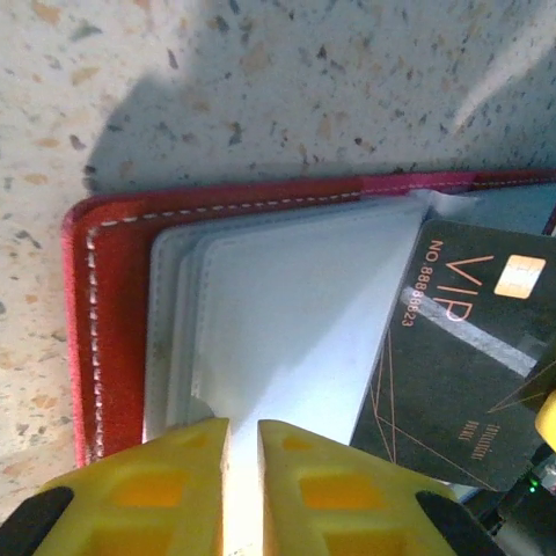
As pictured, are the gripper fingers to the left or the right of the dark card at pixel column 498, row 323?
left
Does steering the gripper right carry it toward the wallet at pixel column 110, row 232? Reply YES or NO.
NO
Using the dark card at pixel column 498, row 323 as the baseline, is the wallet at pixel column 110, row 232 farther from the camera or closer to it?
closer
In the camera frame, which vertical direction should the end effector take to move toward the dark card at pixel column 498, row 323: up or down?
up
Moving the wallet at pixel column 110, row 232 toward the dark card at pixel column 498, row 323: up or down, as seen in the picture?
down
